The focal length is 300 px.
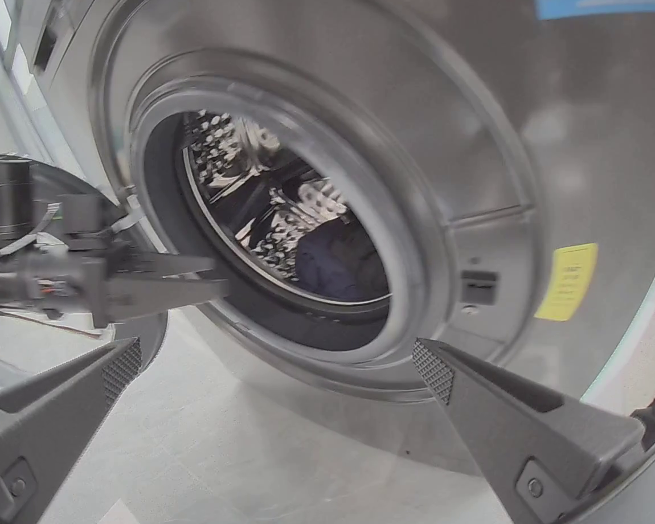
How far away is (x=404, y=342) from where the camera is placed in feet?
0.767

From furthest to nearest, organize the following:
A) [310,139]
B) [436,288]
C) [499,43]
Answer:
[436,288], [310,139], [499,43]

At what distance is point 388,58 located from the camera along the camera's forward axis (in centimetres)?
10.2

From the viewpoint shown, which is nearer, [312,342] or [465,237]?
[465,237]

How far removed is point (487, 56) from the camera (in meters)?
0.078

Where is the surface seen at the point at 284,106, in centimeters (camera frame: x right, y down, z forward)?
(-2.0, -8.0, 13.8)

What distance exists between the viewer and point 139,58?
15.0 centimetres

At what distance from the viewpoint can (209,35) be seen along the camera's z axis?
0.125 m

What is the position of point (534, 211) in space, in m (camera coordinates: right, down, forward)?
(0.085, -0.016, 0.110)

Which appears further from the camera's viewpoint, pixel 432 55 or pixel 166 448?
pixel 166 448

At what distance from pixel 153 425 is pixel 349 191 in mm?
728

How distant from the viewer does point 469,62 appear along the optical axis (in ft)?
0.269

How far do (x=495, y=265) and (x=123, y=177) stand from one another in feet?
1.221

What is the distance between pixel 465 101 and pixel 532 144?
2.9cm

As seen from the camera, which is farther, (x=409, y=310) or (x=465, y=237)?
(x=409, y=310)

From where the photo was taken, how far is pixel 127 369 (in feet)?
0.296

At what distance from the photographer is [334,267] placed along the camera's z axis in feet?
1.365

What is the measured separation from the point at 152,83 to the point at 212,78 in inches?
2.72

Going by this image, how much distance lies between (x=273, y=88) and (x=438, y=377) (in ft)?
0.494

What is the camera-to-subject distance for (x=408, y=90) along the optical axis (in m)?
0.109

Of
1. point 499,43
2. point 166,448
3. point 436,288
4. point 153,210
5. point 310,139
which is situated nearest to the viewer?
point 499,43

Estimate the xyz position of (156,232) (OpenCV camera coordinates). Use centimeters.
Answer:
(-21.9, -3.1, 34.3)

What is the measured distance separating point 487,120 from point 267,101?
0.349ft
